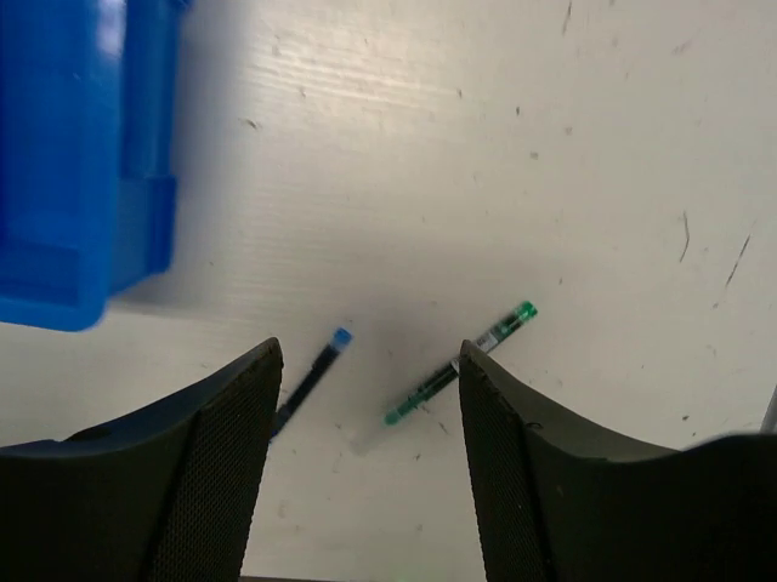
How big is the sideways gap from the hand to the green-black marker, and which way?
Measured sideways from the fingers, the position of the green-black marker is 3.3 inches right.

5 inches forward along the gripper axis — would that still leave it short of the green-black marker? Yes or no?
No

